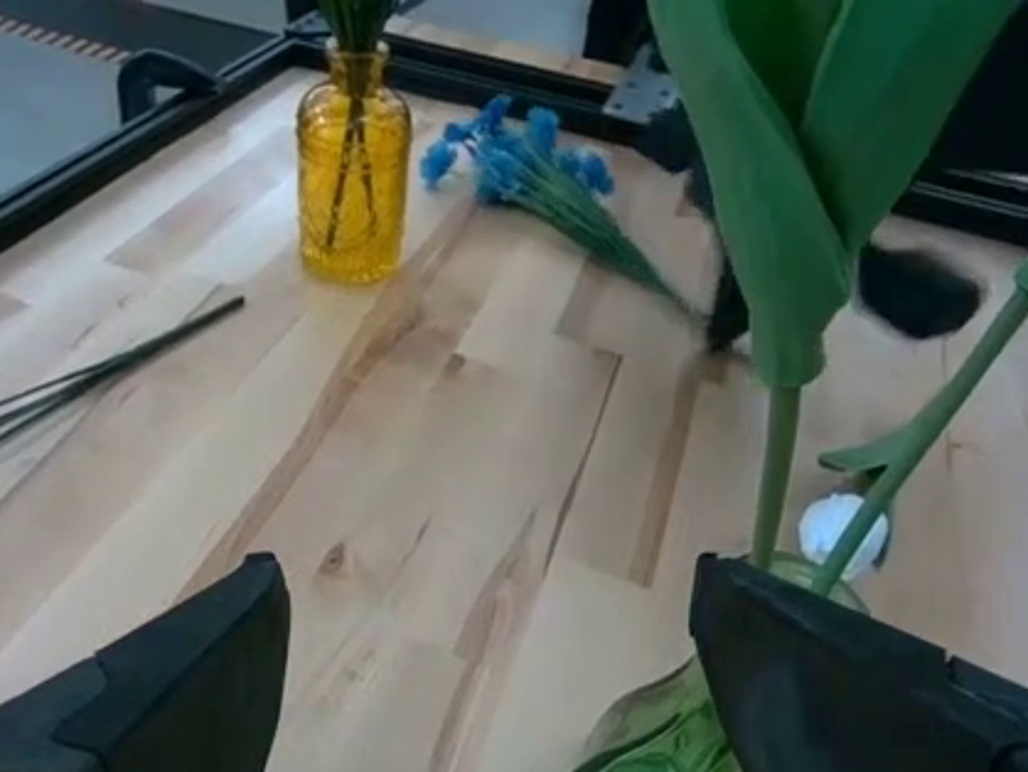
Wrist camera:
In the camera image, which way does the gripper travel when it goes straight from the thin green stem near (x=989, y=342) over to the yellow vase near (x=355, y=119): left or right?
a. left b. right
a
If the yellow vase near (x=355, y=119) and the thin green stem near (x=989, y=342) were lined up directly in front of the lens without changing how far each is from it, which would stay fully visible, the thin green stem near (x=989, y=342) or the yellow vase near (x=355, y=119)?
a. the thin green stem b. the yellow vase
a
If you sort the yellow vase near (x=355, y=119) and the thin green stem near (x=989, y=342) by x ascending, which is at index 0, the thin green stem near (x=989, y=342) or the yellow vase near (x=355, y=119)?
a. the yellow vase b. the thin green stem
a
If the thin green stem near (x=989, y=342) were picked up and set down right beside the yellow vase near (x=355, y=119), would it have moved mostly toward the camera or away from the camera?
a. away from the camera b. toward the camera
a
